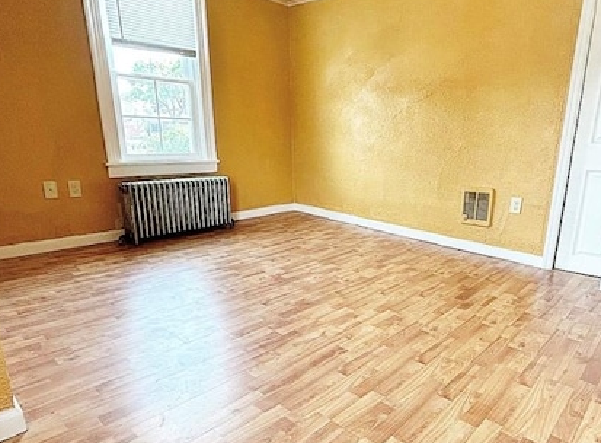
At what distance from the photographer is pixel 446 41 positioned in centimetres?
334

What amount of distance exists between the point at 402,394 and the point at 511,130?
2403 millimetres

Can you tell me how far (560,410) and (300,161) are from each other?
4.02m

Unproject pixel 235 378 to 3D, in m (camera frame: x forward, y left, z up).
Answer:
(1.69, 0.27, -0.67)

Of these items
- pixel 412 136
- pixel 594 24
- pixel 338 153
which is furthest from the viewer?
pixel 338 153

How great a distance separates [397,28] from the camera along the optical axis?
12.1ft

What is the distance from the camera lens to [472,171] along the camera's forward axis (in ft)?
10.8

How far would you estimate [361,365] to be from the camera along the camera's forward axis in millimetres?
1728

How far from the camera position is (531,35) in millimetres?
2799

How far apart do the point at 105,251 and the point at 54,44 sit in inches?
63.1

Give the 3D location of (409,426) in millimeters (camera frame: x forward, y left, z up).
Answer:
(1332, -398, -740)

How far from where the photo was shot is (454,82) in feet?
10.9

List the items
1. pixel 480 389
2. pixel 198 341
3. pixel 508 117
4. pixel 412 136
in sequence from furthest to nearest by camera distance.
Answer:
pixel 412 136
pixel 508 117
pixel 198 341
pixel 480 389

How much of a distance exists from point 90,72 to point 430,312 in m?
3.25

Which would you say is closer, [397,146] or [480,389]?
[480,389]

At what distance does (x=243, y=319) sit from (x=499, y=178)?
2.32 m

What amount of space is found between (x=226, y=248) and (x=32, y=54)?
6.46 feet

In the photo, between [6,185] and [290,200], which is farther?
[290,200]

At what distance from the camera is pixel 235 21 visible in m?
4.29

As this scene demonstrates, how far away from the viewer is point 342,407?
146 centimetres

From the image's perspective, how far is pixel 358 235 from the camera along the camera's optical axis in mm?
3974

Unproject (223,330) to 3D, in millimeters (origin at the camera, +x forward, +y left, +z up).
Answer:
(2114, 388, -578)

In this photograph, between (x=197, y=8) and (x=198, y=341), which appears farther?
(x=197, y=8)
